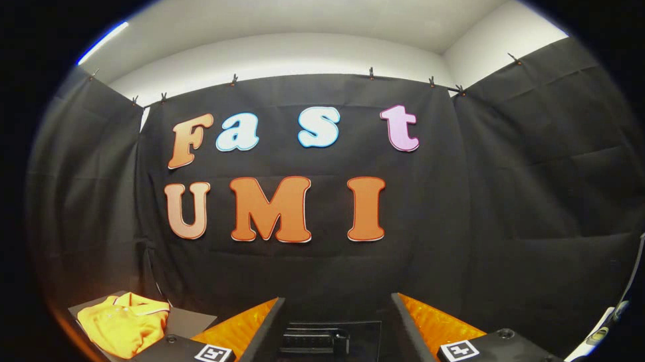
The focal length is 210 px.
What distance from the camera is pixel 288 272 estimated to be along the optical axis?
2.928 ft

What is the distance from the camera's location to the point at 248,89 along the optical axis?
1124 millimetres

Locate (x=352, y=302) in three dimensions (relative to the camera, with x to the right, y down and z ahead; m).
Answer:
(0.131, 0.656, 0.853)

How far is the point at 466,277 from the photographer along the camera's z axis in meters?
0.847

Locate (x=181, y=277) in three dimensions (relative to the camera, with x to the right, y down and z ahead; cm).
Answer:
(-84.7, 60.1, 91.5)

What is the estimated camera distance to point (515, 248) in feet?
2.070

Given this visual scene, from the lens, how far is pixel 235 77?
1.125 m

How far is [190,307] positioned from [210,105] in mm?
1409

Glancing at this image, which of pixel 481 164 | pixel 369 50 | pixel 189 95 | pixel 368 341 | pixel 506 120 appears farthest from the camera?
pixel 369 50

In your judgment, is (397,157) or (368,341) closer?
(368,341)

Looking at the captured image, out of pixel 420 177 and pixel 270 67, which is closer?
pixel 420 177

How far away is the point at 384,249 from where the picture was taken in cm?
90.7

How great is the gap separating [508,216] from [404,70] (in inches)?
50.36

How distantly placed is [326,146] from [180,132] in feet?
2.935

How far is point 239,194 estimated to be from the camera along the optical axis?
96.7 cm

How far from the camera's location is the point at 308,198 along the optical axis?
0.960m

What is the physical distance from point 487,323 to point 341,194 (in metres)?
1.125

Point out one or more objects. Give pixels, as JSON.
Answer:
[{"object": "folded orange garment", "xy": [125, 327]}]
